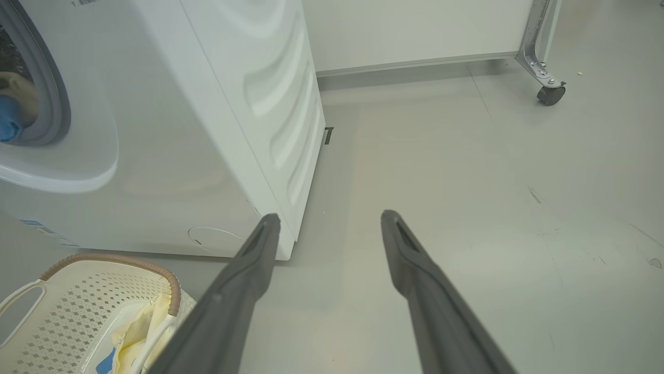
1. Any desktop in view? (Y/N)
N
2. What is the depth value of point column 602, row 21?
968 mm
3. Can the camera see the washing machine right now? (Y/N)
Y
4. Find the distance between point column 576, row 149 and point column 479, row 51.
404 mm
